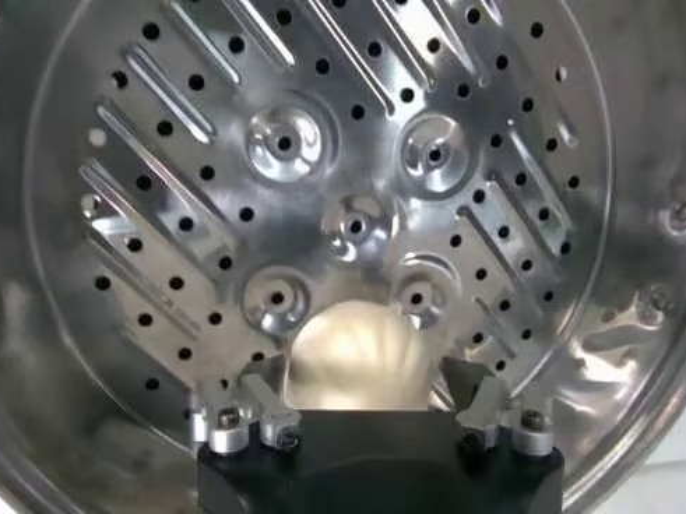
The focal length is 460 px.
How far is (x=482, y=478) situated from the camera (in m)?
0.13

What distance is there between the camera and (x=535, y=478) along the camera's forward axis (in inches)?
5.31

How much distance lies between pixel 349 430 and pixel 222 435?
1.69 inches

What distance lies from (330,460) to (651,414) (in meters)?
0.15

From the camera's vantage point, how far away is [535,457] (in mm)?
145

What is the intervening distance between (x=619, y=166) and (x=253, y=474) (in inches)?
9.19

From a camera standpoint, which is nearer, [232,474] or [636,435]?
[232,474]

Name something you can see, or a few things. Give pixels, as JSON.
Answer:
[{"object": "perforated tray", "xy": [171, 210]}]

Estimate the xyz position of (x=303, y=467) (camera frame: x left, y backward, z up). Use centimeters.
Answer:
(1.2, -13.8, -6.4)

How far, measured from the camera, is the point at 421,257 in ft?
0.86

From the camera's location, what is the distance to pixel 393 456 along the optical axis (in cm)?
14.4

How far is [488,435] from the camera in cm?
14.9

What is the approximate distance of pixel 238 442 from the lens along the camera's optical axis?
0.14 meters

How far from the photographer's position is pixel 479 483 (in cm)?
13.2

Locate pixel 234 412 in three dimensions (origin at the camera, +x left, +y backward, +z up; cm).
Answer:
(3.6, -15.1, -5.2)

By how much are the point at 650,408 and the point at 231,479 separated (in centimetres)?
18.5
